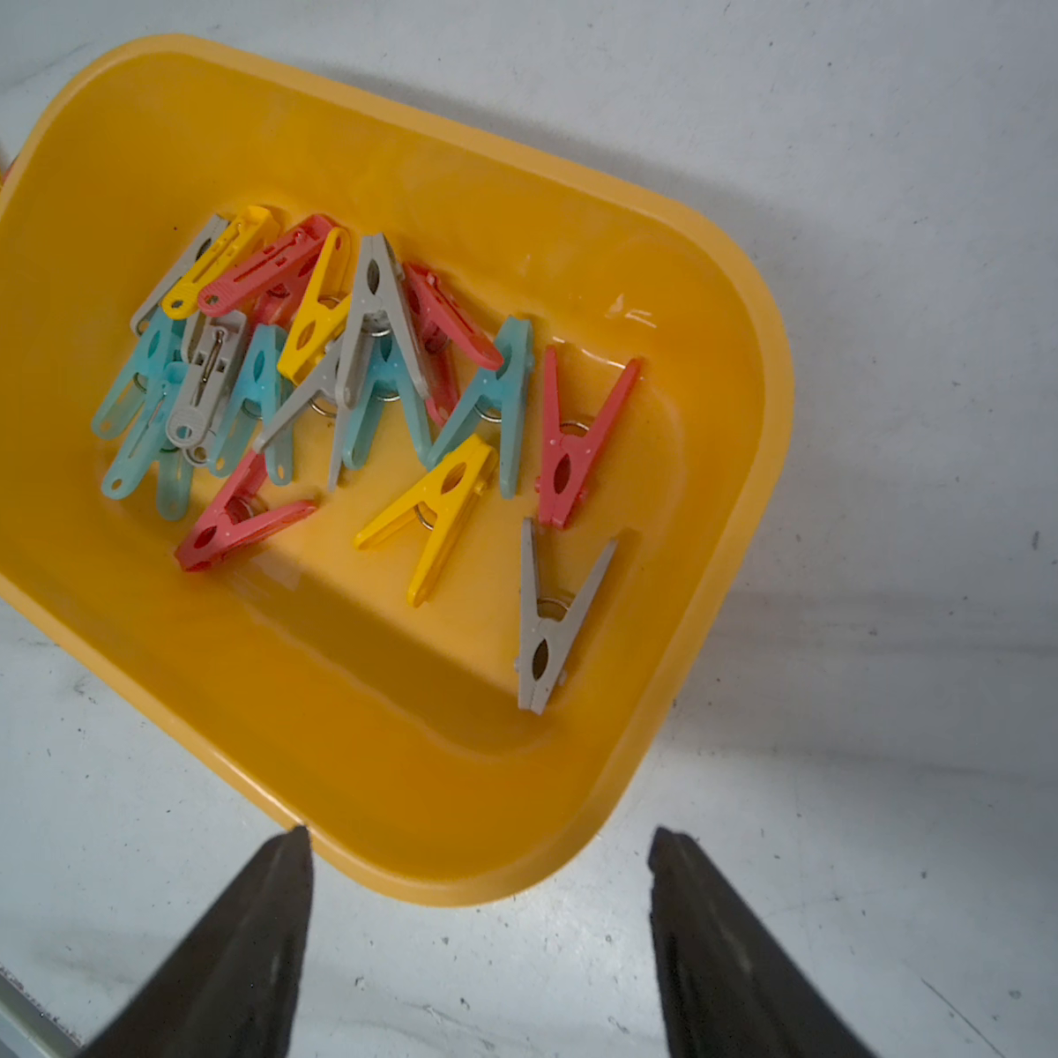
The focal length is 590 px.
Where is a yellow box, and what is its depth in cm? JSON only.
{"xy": [334, 696], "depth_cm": 20.1}
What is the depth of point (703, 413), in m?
0.182
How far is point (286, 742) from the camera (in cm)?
16.7
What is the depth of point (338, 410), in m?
0.213
